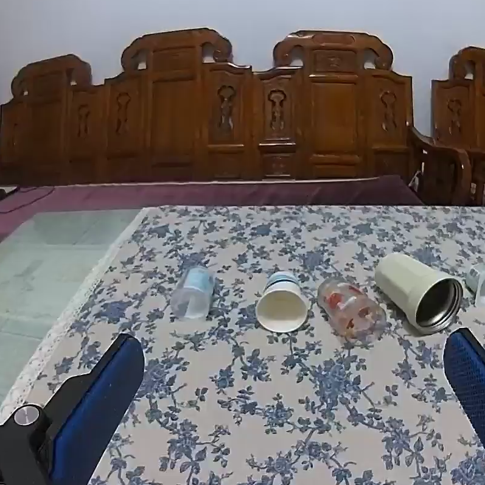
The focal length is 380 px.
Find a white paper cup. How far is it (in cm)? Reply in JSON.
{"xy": [280, 308], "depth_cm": 51.6}
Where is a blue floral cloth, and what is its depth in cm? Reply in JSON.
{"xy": [294, 454], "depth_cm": 33.7}
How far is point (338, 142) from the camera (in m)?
1.573
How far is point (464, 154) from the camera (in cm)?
105.5
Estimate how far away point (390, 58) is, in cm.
149.2
